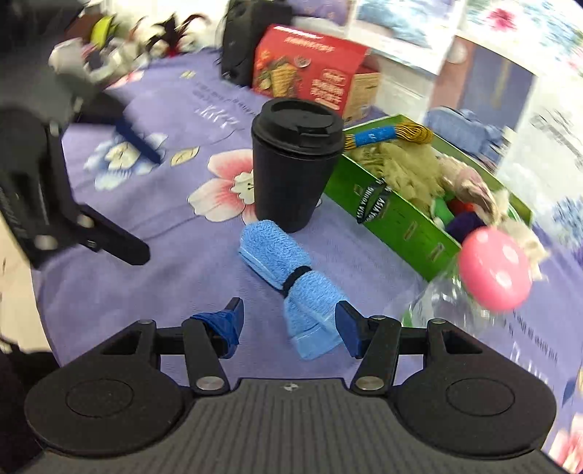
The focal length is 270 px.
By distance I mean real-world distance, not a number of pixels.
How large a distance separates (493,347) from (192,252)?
0.359 m

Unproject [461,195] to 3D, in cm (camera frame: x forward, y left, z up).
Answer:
(28.7, -21.1, 5.1)

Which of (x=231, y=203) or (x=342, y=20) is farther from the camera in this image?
(x=342, y=20)

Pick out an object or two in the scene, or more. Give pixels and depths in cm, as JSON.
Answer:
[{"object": "green box", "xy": [408, 222], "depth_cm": 27.7}, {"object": "blue towel", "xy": [292, 277], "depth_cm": 22.1}]

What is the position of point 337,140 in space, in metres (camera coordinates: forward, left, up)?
(0.225, -0.040, 0.085)

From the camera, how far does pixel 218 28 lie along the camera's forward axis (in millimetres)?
646

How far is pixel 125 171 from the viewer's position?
1.066ft

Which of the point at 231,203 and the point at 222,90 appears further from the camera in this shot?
the point at 222,90

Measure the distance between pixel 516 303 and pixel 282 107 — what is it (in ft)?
0.886

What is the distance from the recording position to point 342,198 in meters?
0.334

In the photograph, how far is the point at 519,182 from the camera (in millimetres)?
371

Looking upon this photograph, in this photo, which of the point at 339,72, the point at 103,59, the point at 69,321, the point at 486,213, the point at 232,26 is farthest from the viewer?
the point at 103,59

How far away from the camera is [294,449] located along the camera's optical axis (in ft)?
0.124

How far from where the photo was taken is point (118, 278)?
0.227 metres

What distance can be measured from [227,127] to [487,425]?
47.2 centimetres

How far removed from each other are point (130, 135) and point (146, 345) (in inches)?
6.56

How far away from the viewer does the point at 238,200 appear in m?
0.320

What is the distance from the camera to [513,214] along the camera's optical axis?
31.3 centimetres
